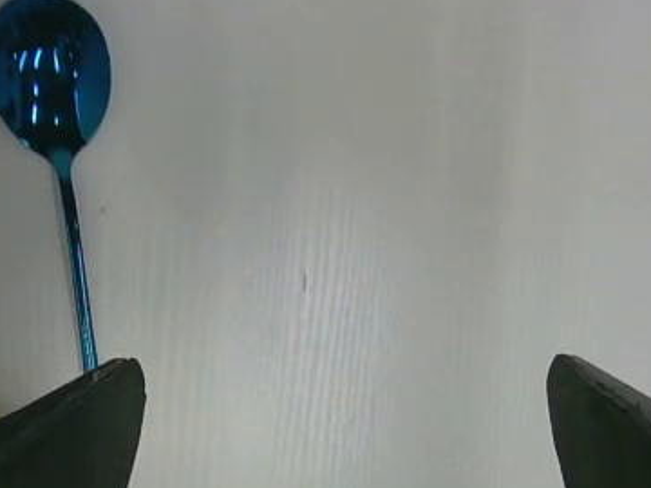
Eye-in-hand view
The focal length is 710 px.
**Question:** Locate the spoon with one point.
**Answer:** (x=49, y=73)

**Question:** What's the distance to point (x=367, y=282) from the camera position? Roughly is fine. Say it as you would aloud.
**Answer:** Thirty-one centimetres.

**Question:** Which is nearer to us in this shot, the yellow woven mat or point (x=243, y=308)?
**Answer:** Yellow woven mat not found.

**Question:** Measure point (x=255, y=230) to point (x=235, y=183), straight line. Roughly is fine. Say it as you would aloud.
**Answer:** Two centimetres.

